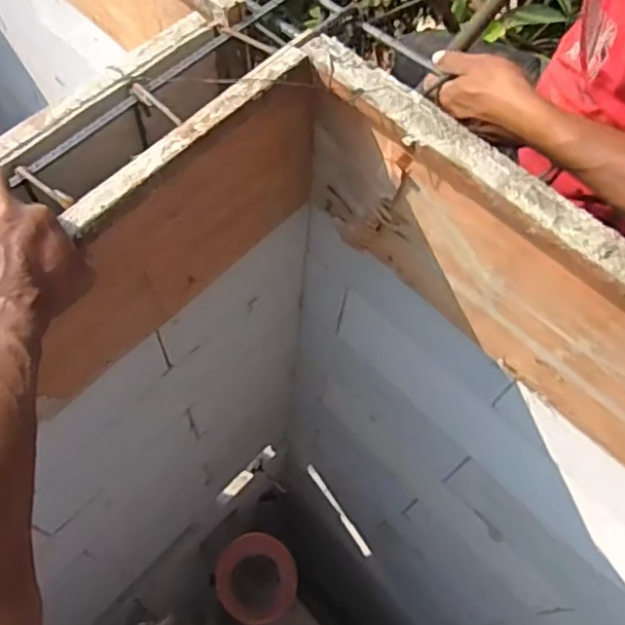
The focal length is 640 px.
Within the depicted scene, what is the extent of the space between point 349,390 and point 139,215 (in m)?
0.883

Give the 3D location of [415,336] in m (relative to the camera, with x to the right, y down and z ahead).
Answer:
(0.153, 0.032, 1.022)

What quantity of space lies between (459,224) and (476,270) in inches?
2.55

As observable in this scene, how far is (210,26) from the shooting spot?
68.6cm

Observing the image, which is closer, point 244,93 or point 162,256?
point 244,93

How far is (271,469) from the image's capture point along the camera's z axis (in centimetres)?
223.0

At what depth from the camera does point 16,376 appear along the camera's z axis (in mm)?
388

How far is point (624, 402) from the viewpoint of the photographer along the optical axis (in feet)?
2.347

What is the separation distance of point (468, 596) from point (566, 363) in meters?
1.230

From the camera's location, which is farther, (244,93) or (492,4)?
(492,4)

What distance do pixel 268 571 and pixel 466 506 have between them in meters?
1.092

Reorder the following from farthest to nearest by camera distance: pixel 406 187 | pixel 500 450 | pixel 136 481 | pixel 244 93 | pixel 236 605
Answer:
pixel 236 605 → pixel 136 481 → pixel 500 450 → pixel 406 187 → pixel 244 93

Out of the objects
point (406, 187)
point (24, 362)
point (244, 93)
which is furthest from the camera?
point (406, 187)

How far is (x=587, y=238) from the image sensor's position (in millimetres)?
567

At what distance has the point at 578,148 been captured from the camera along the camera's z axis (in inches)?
22.99

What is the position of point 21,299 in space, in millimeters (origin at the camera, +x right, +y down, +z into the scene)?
(-221, -10, 464)

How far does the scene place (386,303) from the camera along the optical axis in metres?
1.015

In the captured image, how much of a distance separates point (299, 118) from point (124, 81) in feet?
0.691

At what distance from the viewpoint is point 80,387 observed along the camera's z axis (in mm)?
792

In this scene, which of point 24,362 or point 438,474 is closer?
point 24,362

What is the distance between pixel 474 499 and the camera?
130.7 cm

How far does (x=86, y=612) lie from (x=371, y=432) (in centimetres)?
91.0

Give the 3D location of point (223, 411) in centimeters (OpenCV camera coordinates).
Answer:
(-19.2, 20.3, 135.8)
